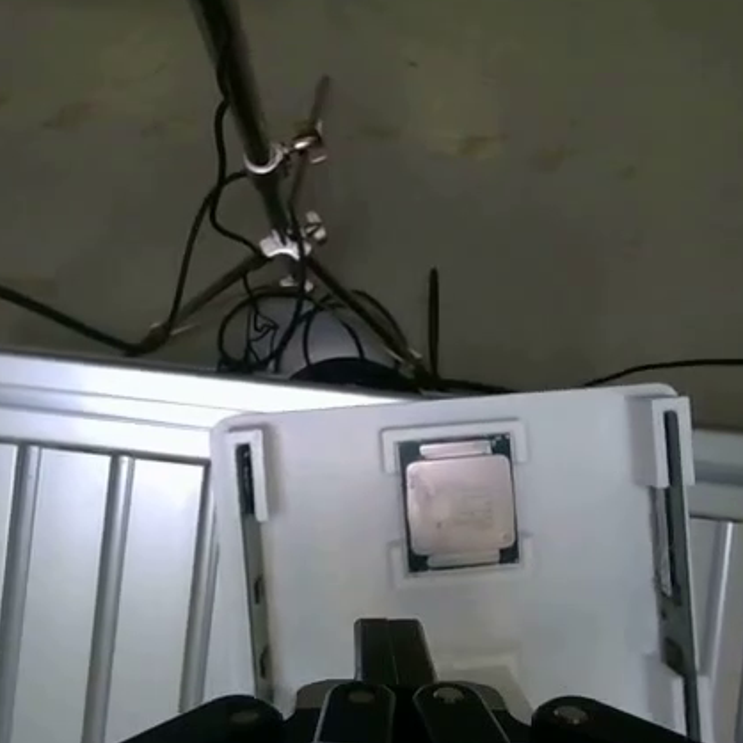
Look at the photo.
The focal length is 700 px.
How far is the processor chip at [455, 479] from me, looking through this camera?
A) 276 mm
B) 1192 mm
C) 133 mm
D) 574 mm
A
will need to grip the processor chip at [455, 479], how wide is it
A) 71 mm
B) 43 mm
B
